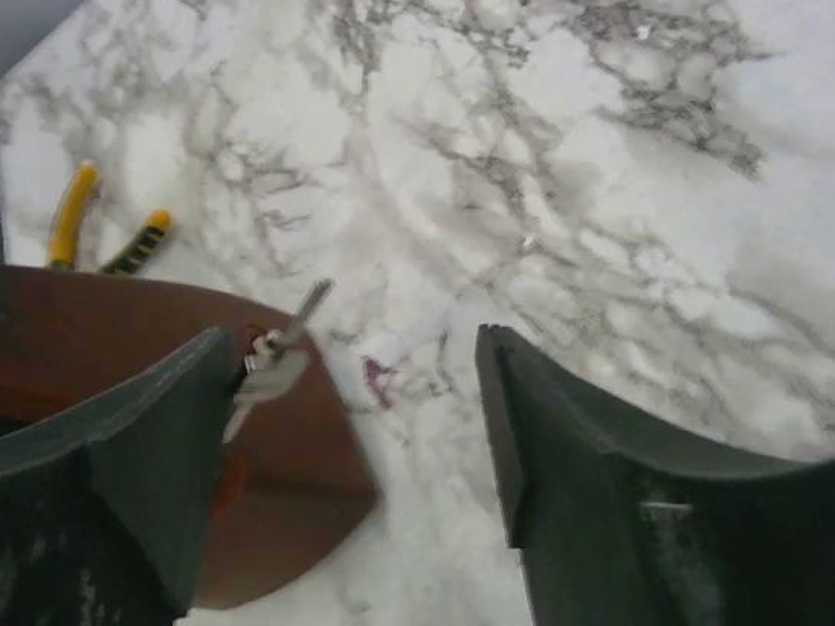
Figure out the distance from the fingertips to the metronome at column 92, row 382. 8.0 cm
